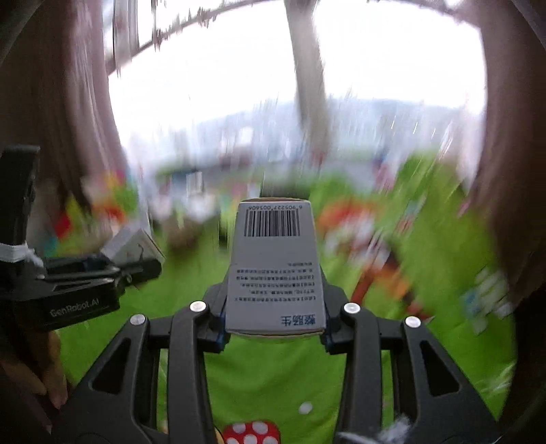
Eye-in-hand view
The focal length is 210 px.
What depth does the camera see the barcode located at <272, 222> at? [centimetres] Format: JSON
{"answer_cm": 10.0}
Looking at this photo, what's the depth of the spot at pixel <152, 68>? [centimetres] Format: JSON
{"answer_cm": 49.2}
I'd like to know how much farther the spot at pixel <307, 157> is than the spot at pixel <244, 363> from where the camera is. [centimetres] Format: JSON
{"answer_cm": 37.1}
